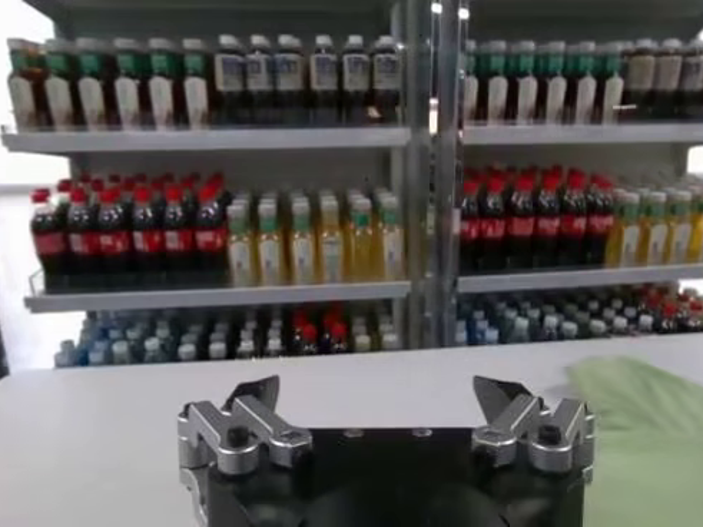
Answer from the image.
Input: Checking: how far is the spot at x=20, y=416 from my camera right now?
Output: 0.485 meters
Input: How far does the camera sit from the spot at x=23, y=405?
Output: 0.502 meters
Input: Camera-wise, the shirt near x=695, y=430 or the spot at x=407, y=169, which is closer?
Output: The shirt near x=695, y=430
